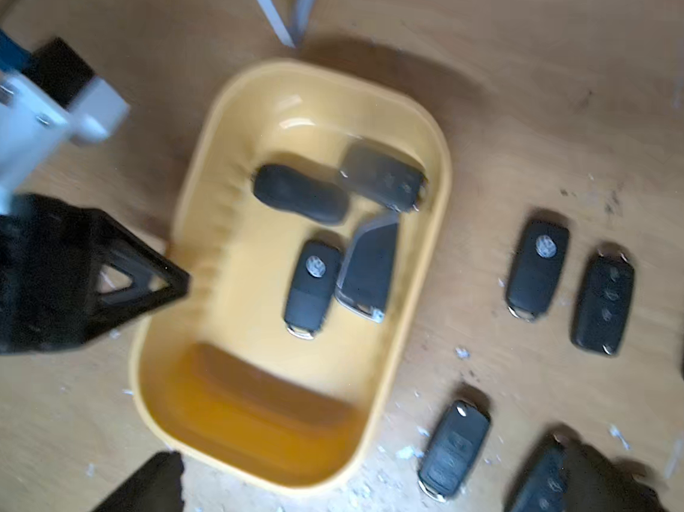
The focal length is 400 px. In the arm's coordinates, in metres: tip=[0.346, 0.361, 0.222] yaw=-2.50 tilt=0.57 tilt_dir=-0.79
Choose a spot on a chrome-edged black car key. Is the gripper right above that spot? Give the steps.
Chrome-edged black car key: pixel (538, 260)
Going straight down, the gripper lands at: (388, 357)
Gap right in the picture ≈ 0.106 m
Gap up in the picture ≈ 0.058 m
Picture right, in the arm's axes = (cos(yaw), sin(yaw)) = (cos(-2.50), sin(-2.50)) = (-0.801, -0.598)
Picture up, in the arm's axes = (-sin(yaw), cos(yaw)) = (0.598, -0.801)
Move = gap right × picture right + gap up × picture up = 0.106 × (-0.801, -0.598) + 0.058 × (0.598, -0.801) = (-0.050, -0.110) m
Target = tip + move = (0.346, 0.361) + (-0.050, -0.110) = (0.296, 0.251) m
Length of the move = √((-0.050)² + (-0.110)²) = 0.121 m
Lined up (within 0.02 m)? 0.121 ≥ 0.02, so no
